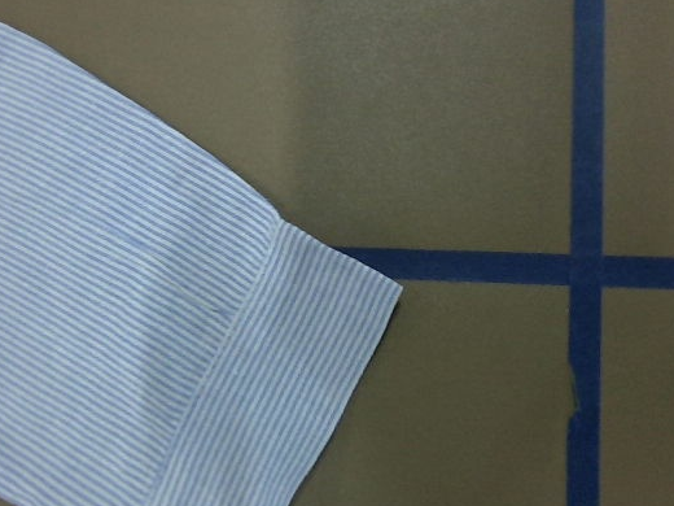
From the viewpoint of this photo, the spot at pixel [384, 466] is 19cm away.
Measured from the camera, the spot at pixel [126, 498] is 18cm away.
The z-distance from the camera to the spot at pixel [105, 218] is 20cm.
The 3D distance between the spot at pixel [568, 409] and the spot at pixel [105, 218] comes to 16cm.
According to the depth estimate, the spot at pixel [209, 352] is 19cm from the camera.
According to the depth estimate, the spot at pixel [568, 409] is 18cm from the camera.
